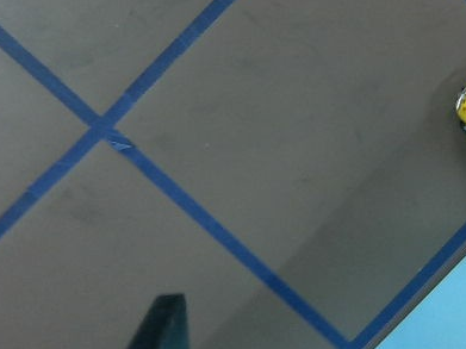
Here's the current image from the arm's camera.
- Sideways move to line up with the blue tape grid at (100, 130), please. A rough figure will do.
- My estimate is 151 mm to the left.
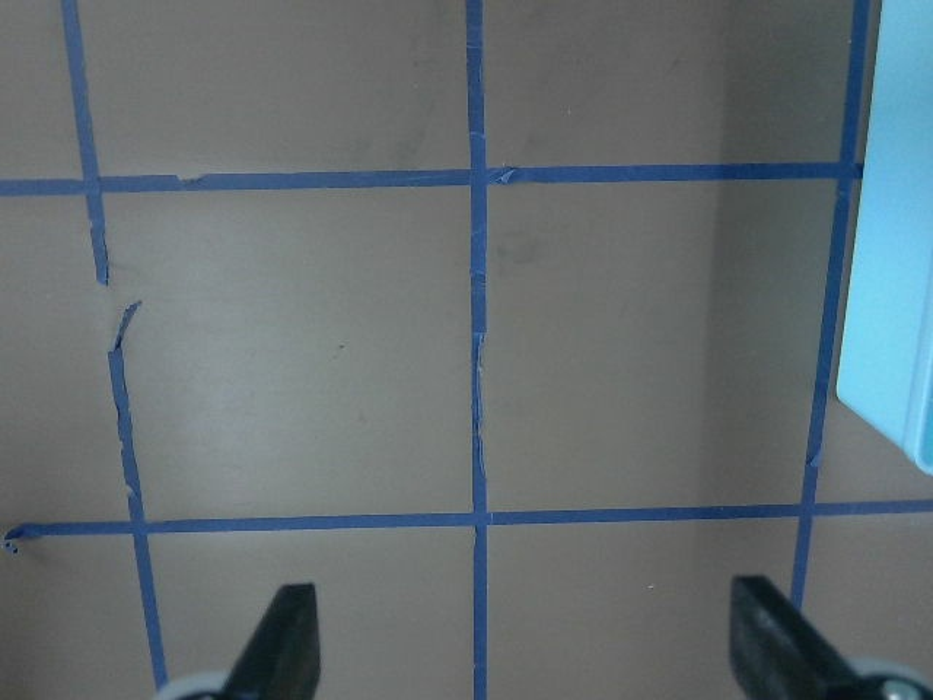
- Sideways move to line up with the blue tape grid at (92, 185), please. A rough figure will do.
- My estimate is 253 mm to the left.
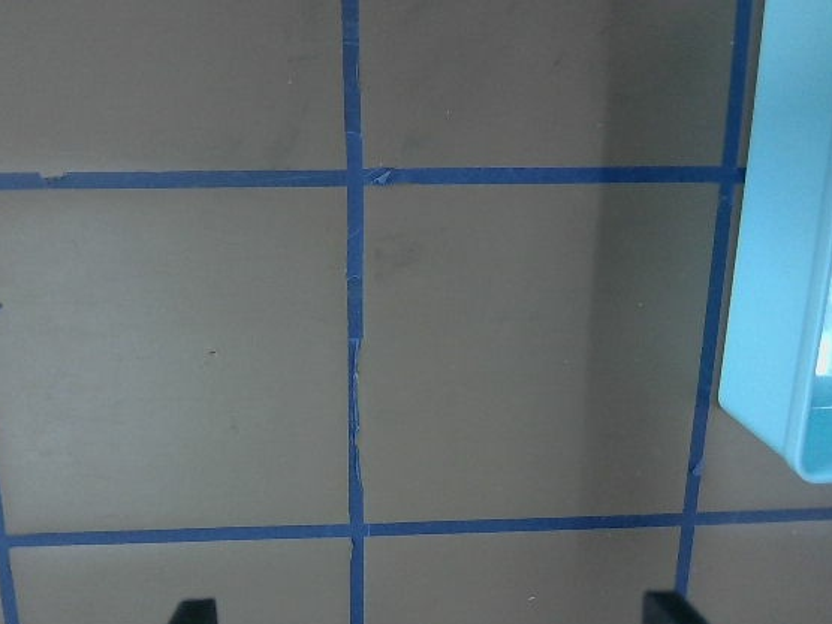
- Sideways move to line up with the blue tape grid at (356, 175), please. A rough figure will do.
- My estimate is 24 mm to the left.
